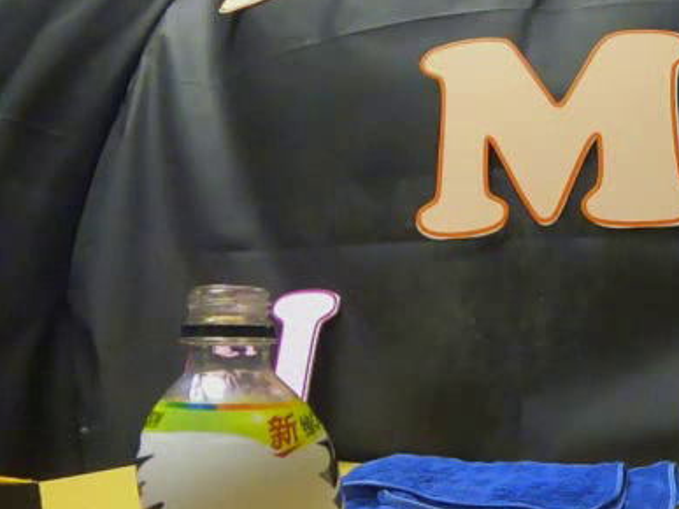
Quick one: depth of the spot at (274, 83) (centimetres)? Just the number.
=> 87.6
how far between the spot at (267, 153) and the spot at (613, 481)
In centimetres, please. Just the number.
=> 68.6
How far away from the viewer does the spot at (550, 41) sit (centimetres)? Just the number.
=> 60.9
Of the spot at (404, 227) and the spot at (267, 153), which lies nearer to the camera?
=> spot at (404, 227)
